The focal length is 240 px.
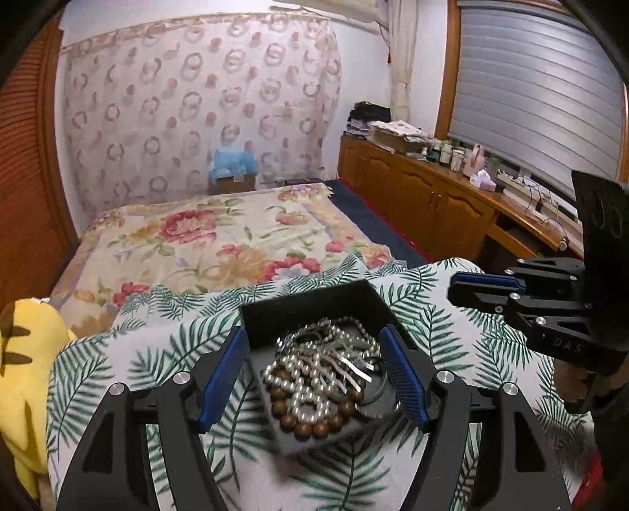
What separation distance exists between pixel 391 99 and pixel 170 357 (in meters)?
2.298

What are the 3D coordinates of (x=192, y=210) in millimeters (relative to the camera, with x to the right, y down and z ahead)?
(-578, -275, 1030)

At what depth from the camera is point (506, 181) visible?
3.711 ft

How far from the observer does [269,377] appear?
0.614 feet

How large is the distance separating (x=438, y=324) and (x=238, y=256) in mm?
671

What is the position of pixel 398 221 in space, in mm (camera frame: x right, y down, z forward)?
(602, -330, 1646)

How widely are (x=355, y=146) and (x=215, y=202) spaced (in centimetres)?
133.5

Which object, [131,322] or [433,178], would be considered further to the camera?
[433,178]

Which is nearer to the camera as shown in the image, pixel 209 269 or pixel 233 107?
pixel 209 269

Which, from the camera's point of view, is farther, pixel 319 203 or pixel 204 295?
pixel 319 203

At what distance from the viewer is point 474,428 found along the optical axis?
0.527ft

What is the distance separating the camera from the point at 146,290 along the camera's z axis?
608 millimetres

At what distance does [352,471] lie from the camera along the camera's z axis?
5.50 inches

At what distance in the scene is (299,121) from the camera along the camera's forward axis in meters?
1.726

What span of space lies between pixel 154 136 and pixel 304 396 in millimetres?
1943

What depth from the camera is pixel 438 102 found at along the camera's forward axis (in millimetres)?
1390

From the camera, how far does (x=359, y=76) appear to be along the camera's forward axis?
1.638 m

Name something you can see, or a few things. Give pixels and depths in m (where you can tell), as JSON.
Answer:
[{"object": "yellow plush toy", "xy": [23, 353]}, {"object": "floral quilt", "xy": [220, 235], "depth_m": 0.898}, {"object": "hair comb", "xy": [346, 365], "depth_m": 0.202}, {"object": "palm-leaf cloth", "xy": [157, 353], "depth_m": 0.198}, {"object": "black box", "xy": [298, 310], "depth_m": 0.220}]
